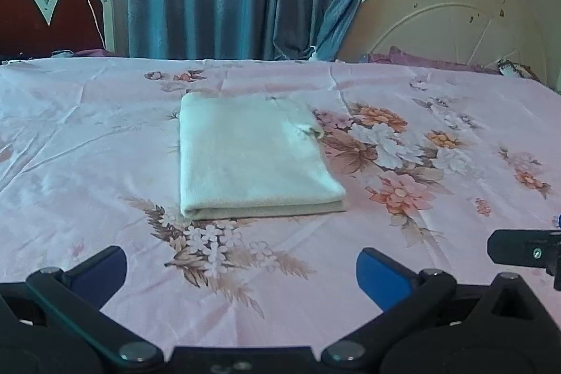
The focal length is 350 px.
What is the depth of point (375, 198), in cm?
41.9
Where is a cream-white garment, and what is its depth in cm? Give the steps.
Location: (250, 154)
Endpoints: (180, 156), (322, 155)
Span in pixels = sqrt((322 - 180)^2 + (156 - 155)^2) = 142 px
Actual span ≈ 18.0 cm
Distance from the camera = focal length * actual span / span in pixels = 350 * 18.0 / 142 = 44.4 cm
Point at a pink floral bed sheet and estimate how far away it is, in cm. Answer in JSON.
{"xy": [47, 162], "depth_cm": 44.4}
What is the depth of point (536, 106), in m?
0.746
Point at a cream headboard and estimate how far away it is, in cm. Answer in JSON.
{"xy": [443, 16], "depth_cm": 179.2}
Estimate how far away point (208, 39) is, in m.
1.837
